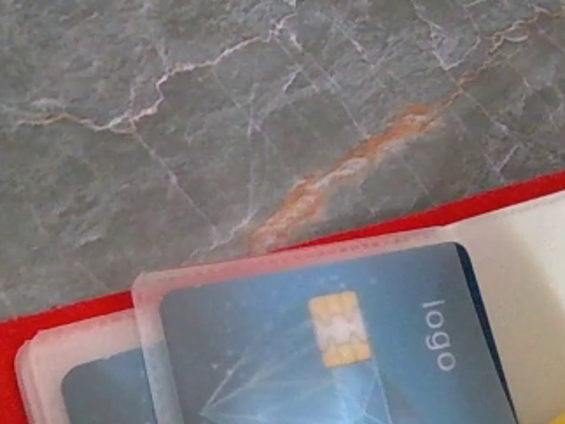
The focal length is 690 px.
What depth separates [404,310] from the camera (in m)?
0.109

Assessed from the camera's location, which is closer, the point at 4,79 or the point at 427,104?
the point at 4,79

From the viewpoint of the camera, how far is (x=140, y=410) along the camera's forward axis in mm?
91

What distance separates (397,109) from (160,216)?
55mm

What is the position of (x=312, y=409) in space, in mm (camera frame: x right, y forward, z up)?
(4, 98, -29)

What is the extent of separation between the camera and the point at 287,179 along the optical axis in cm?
12.3

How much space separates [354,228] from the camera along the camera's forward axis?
0.409ft

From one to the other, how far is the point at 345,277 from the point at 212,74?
0.044 m

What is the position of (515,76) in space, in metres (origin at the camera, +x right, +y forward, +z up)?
(0.052, 0.156, 0.030)

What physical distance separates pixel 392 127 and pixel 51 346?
78 millimetres

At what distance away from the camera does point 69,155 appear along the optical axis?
108 mm

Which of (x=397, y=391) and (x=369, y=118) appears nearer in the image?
(x=397, y=391)

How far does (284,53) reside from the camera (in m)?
0.132

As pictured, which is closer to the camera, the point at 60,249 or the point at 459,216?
the point at 60,249

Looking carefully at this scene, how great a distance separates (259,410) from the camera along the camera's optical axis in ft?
0.314

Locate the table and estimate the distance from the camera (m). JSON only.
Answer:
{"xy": [88, 151], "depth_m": 0.109}

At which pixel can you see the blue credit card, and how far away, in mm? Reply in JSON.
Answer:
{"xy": [333, 396], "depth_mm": 100}

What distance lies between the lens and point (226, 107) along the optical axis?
0.122m
